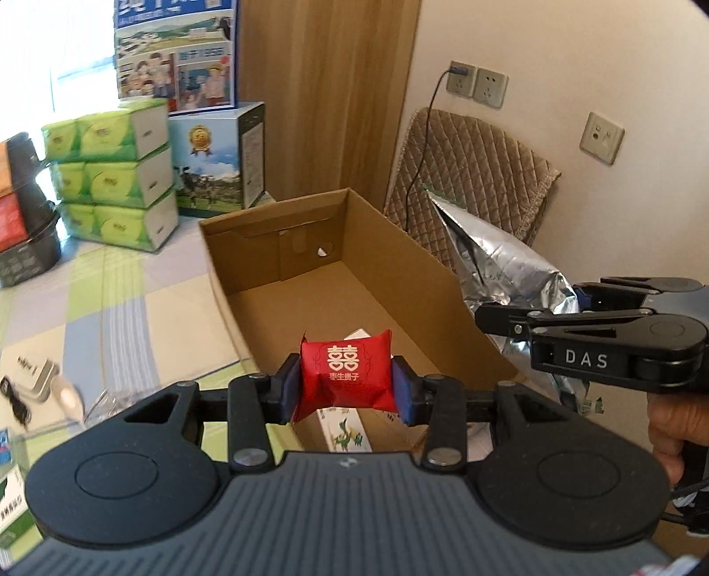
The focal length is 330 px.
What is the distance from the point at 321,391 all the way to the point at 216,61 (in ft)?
1.805

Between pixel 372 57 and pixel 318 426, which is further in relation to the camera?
pixel 372 57

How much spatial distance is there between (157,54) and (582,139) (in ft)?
2.691

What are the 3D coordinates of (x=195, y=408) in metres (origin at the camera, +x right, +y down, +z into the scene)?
(-0.043, 0.036, 0.082)

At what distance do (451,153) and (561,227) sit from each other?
0.321 metres

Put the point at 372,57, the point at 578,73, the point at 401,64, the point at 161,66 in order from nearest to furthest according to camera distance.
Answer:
the point at 161,66 → the point at 578,73 → the point at 372,57 → the point at 401,64

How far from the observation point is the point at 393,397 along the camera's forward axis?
12.9 centimetres

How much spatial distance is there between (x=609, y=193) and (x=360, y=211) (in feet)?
1.771

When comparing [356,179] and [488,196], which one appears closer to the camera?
[488,196]

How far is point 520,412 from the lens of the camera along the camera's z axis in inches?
2.85

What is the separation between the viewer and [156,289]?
44.4cm

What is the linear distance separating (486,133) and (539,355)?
2.253 feet

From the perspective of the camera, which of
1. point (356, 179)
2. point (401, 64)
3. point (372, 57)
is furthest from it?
point (356, 179)

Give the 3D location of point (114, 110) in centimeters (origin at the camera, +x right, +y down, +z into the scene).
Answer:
(-33.8, -24.8, 34.3)

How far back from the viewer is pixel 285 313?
0.443m

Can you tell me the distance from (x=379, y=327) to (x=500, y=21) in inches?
29.32

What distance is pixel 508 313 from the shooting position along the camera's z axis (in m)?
0.178

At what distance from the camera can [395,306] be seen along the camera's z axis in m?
0.440

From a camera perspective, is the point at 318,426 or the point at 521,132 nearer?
the point at 318,426

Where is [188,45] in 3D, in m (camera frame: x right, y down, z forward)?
(-0.262, -0.390, 0.395)

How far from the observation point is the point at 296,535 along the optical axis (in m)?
0.040

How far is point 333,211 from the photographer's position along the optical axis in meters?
0.455

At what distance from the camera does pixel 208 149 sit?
1.631 feet
